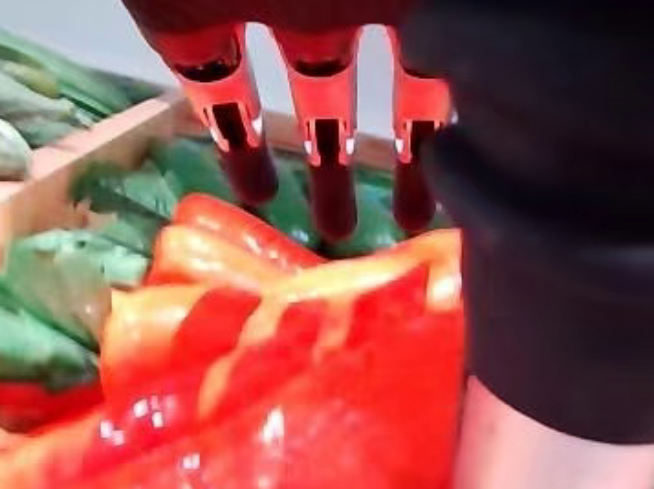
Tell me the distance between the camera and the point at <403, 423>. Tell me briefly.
That's 10.0 cm.

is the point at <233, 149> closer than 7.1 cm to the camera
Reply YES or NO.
NO

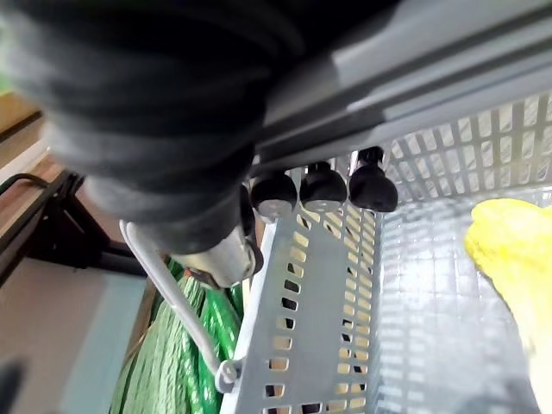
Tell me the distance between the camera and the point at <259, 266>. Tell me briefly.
That's 12.7 cm.

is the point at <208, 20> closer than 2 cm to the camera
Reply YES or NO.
NO

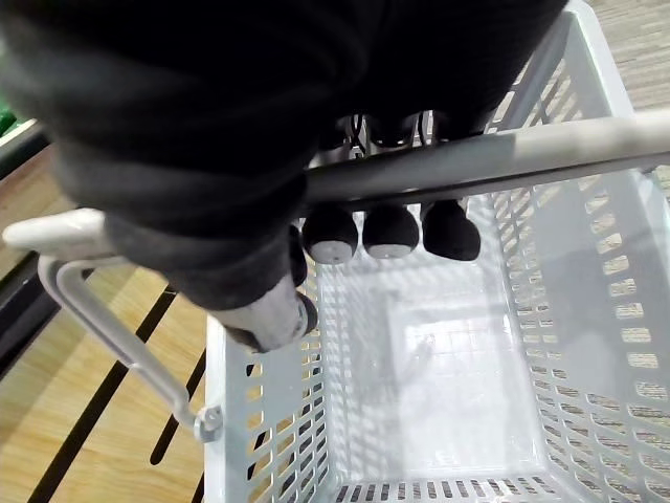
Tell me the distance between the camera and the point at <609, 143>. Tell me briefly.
That's 7.3 cm.

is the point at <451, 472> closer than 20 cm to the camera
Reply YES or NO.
NO

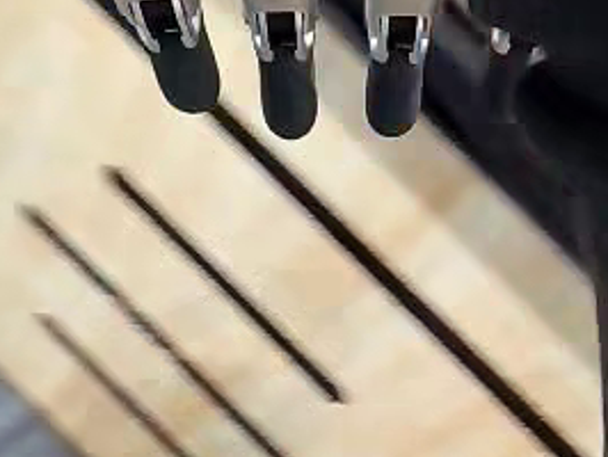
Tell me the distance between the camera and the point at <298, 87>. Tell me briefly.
That's 18.2 cm.

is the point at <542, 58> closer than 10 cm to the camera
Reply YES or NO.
YES

